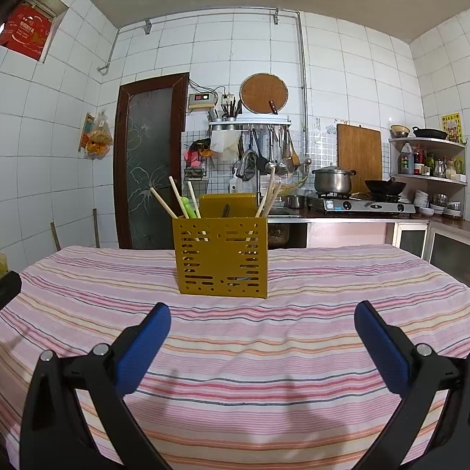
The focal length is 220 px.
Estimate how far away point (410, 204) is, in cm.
127.3
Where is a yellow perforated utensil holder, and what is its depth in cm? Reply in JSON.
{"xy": [220, 255], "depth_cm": 34.4}
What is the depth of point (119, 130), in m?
1.45
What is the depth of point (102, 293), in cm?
32.2
